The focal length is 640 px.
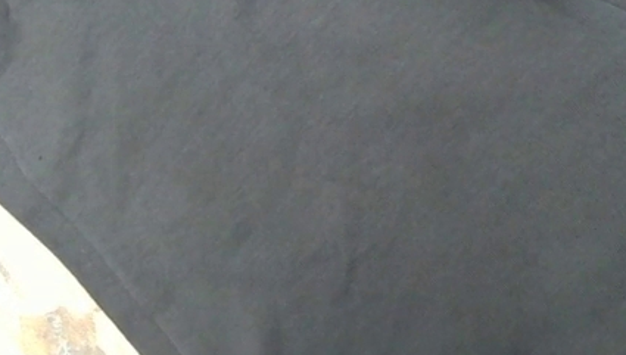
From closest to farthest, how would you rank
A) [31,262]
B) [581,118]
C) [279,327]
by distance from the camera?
[581,118]
[279,327]
[31,262]

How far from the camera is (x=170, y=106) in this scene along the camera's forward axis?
0.162m

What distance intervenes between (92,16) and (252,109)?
46 mm

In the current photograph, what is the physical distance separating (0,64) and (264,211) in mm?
79

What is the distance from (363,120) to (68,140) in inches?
3.06

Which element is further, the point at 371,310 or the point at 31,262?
the point at 31,262

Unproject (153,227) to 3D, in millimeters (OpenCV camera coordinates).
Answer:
(-40, 13, 168)

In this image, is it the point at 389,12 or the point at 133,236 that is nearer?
the point at 389,12

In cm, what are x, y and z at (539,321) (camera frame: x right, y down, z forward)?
(5.2, 3.3, 14.1)

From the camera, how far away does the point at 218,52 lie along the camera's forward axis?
156 mm

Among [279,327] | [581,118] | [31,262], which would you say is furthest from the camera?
[31,262]

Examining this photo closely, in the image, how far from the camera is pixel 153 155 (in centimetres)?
16.5

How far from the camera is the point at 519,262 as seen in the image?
0.141 m

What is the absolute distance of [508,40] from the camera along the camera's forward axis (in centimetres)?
13.6

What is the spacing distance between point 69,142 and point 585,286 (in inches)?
5.20

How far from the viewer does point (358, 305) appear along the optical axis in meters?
0.154

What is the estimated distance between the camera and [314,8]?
0.148m

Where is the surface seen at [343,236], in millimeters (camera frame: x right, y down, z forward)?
(8, 14, 153)

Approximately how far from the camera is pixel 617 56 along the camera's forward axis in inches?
5.10

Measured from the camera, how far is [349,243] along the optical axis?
0.500ft

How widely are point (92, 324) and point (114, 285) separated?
0.56 inches

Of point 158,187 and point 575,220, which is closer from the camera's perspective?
point 575,220
